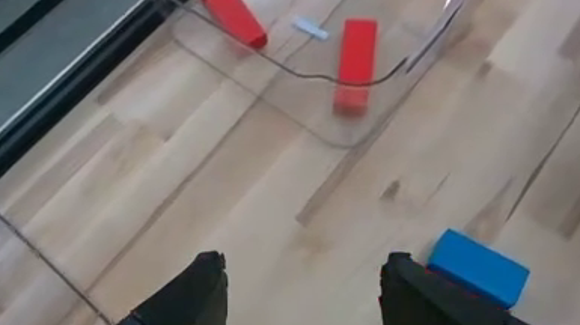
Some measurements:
What lateral offset separates the blue block seen at column 472, row 265 from the gripper's fingertips in centimeters?
right: 13.4 centimeters
Left or right: where is the red block seen at column 228, row 8 relative to the jaws?
left
What's the vertical misalignment between the gripper heading and the red block seen at column 228, row 8, seen in the wrist cam in centimeters?
up: 5.8 centimeters
If the gripper moves 87 centimeters in the direction it points, is it still short of the red block seen at column 228, row 8, or not? Yes or no?
no
39 centimeters forward along the gripper axis — would that still leave it short of the blue block seen at column 472, row 265? Yes or no?
no
